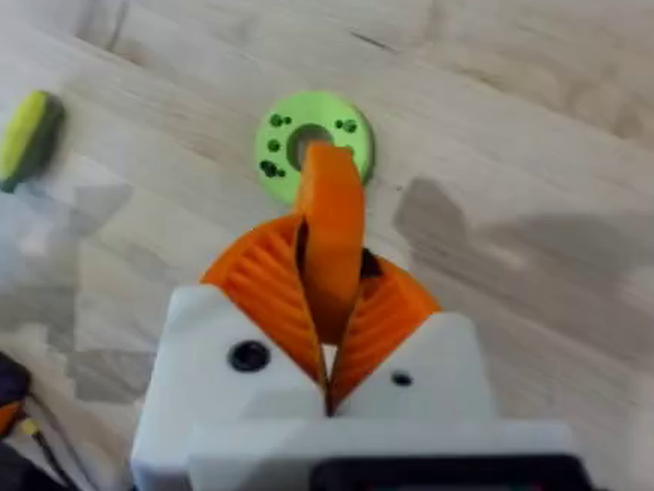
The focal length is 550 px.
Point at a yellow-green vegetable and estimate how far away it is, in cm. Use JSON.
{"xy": [27, 138], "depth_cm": 46.3}
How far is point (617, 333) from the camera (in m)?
0.36
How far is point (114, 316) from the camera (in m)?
0.47
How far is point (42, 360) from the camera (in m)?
0.48
